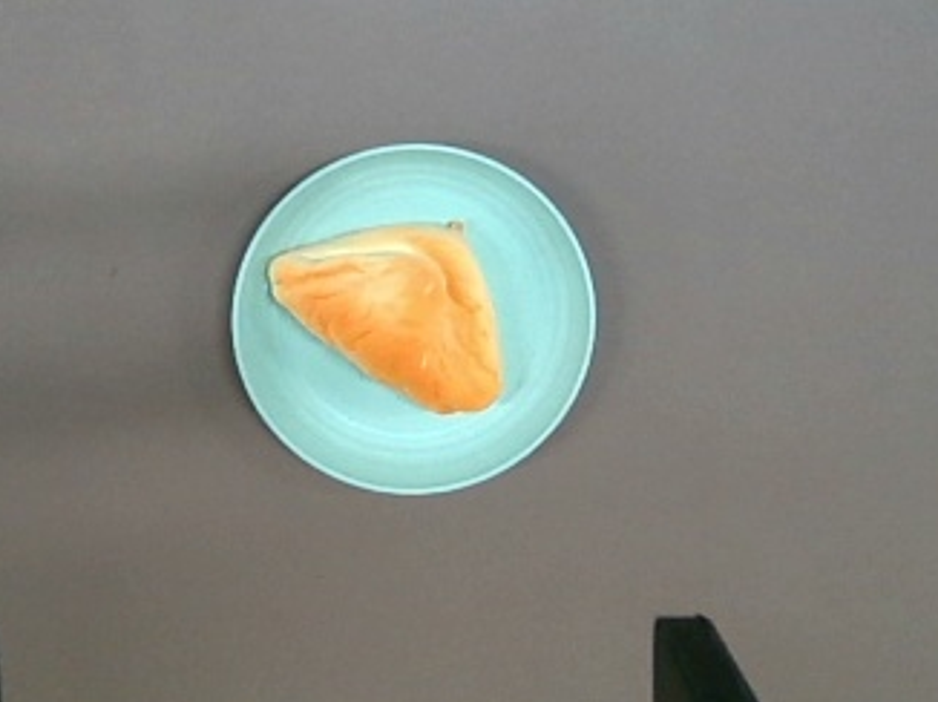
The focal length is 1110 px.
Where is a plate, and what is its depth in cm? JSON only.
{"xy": [358, 430], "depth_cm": 63.0}
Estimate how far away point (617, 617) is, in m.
0.67
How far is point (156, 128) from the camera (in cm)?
60.4
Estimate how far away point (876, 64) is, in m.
0.61
